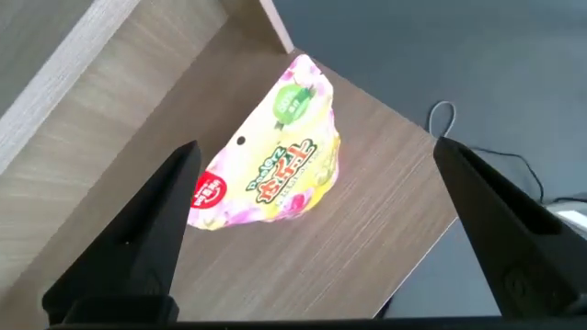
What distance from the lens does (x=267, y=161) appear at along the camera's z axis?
27.8 cm

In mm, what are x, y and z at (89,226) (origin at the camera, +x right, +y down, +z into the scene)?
(-314, 95, 459)

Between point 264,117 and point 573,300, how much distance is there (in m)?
0.216

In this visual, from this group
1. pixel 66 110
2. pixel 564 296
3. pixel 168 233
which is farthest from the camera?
pixel 66 110

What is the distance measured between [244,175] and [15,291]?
0.466 meters

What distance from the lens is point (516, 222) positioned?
3.01 inches

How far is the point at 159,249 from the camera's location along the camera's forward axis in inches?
3.22

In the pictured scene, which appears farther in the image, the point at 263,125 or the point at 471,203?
the point at 263,125

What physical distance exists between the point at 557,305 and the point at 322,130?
0.803 ft

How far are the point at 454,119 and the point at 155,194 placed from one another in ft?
3.745

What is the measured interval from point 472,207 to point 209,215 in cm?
22.3

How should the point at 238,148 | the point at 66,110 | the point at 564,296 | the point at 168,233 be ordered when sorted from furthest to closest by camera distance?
1. the point at 66,110
2. the point at 238,148
3. the point at 168,233
4. the point at 564,296

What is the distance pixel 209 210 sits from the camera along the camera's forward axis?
26.9 cm

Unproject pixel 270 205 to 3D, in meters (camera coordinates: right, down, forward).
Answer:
(-0.024, 0.043, 0.319)

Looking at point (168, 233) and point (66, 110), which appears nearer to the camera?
point (168, 233)

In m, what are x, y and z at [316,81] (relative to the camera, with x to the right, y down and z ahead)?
(0.020, -0.072, 0.258)

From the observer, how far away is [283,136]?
0.273 meters

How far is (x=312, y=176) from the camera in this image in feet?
1.090

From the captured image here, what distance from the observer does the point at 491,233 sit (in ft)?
0.283

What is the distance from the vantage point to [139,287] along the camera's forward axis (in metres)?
0.070

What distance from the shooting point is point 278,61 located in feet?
1.529

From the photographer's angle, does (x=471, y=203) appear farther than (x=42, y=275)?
No

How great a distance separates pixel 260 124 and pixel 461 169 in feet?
0.571
